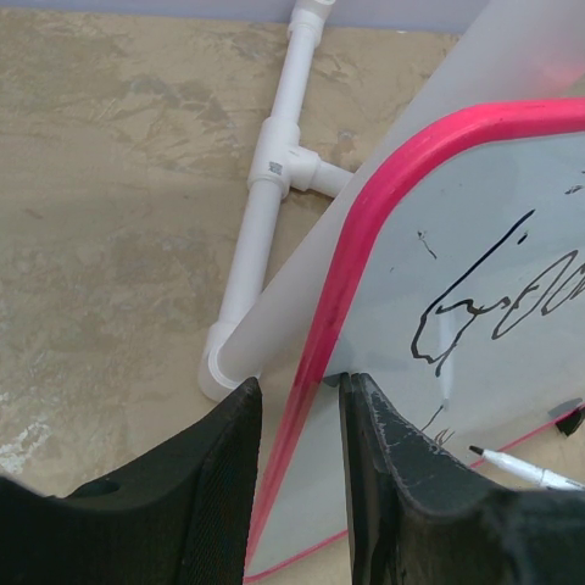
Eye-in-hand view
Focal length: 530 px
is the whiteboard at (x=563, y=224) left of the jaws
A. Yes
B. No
B
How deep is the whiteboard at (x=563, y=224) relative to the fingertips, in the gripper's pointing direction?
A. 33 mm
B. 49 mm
A
